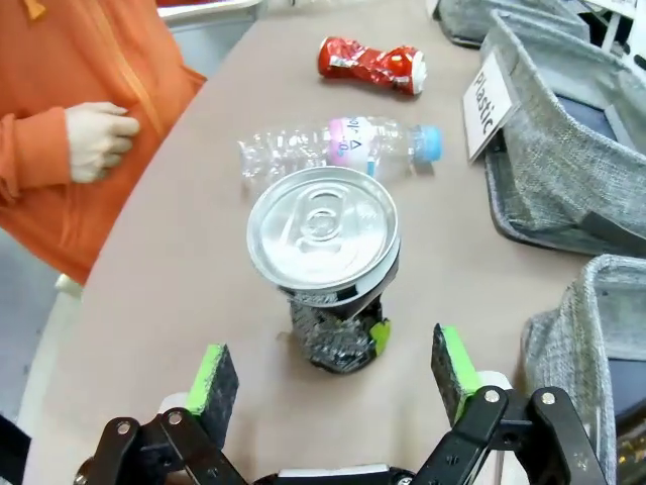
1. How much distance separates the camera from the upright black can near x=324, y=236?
around 0.127 m
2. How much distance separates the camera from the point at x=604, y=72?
around 0.350 m
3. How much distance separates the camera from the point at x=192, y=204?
around 0.320 m
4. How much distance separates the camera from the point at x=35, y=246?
around 0.364 m
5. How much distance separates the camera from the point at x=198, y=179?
around 0.338 m
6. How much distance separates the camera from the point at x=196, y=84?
around 0.475 m
